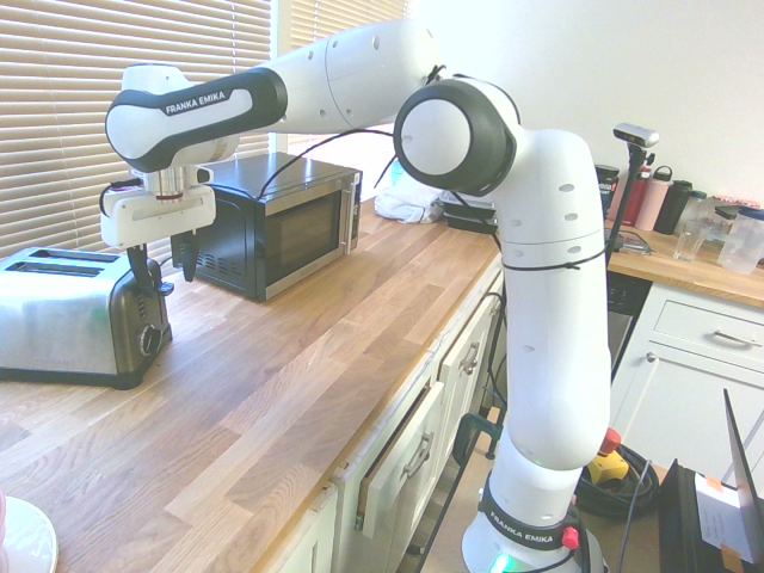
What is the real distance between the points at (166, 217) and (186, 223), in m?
0.044
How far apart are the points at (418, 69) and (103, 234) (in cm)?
51.4
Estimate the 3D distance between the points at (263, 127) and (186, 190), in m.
0.293
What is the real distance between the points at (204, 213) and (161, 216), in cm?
9.1
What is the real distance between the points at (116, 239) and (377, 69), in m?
0.457
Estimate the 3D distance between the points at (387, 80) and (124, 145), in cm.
33.3
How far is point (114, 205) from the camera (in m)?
0.678
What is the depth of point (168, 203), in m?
0.761
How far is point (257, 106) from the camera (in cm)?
52.6
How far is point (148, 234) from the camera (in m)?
0.738
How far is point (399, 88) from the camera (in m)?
0.506
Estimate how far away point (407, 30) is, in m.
0.489
